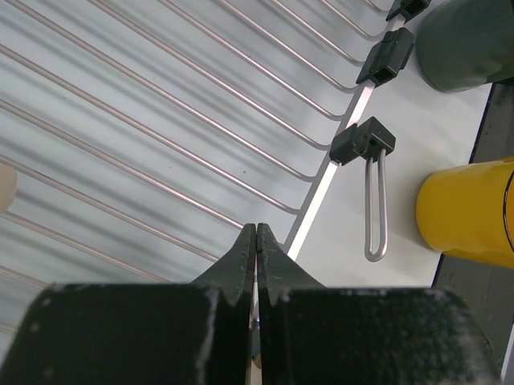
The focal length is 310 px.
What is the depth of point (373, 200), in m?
0.277
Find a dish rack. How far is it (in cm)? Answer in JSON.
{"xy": [166, 123], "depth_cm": 21.4}
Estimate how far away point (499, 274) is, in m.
0.332
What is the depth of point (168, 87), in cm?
21.5
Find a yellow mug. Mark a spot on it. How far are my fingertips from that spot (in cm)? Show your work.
Where the fingertips would meet: at (255, 232), depth ≈ 14.9 cm
Yellow mug: at (464, 204), depth ≈ 24.6 cm
Forward = object depth - fingertip depth = 24.6 - 14.9 = 9.7 cm
Right of the fingertips ≈ 16.4 cm
Down from the fingertips ≈ -1.1 cm
Total distance = √(forward² + right² + down²) = √(9.7² + 16.4² + (-1.1)²) = 19.1 cm
